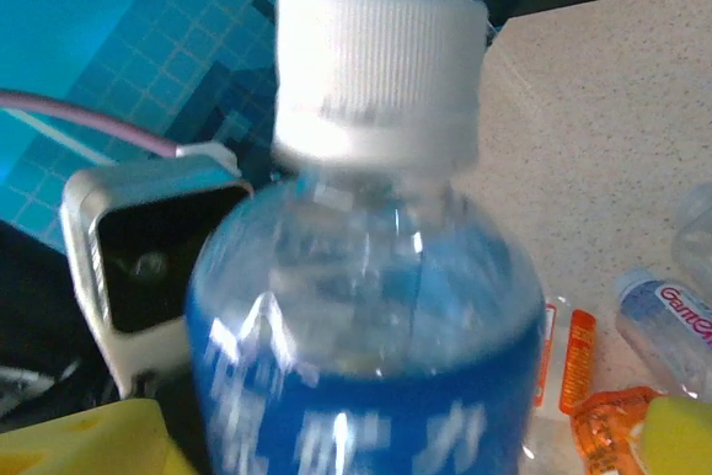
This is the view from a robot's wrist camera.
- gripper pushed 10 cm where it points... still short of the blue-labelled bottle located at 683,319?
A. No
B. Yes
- B. Yes
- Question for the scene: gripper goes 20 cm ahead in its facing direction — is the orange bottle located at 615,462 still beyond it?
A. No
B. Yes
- A. No
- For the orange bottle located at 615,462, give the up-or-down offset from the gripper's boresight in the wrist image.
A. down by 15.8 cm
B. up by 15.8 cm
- A. down by 15.8 cm
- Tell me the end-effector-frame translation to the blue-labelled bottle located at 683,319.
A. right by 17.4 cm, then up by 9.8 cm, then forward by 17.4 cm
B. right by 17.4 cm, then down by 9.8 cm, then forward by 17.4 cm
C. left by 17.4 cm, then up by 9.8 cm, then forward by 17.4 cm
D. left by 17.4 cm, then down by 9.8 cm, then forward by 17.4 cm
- B. right by 17.4 cm, then down by 9.8 cm, then forward by 17.4 cm
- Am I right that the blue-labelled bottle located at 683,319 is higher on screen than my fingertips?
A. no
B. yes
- B. yes
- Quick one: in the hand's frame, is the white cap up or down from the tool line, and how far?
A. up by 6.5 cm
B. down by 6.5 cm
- A. up by 6.5 cm
